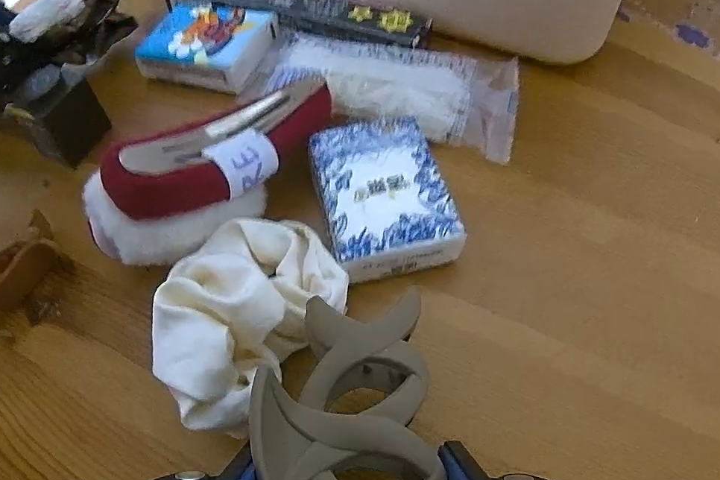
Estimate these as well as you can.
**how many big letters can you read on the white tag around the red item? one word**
Two

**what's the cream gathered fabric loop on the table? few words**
a hair scrunchie

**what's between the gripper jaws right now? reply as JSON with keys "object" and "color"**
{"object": "hair claw clip", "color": "taupe"}

**I need to know which of the cream fabric scrunchie near (241, 326) and the blue-and-white patterned pack near (386, 191) is farther from the camera.**
the blue-and-white patterned pack

